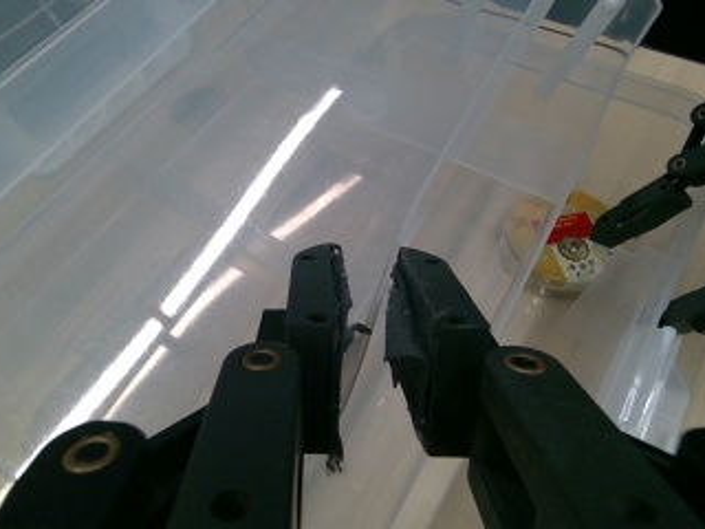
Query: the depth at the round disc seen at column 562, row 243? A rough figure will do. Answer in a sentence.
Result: The z-distance from the camera to the round disc seen at column 562, row 243 is 0.30 metres.
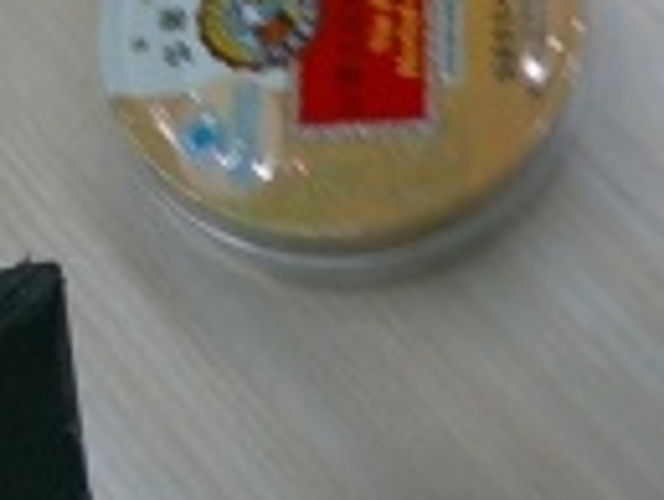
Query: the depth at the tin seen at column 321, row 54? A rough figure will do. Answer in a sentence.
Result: The z-distance from the camera to the tin seen at column 321, row 54 is 0.16 metres.
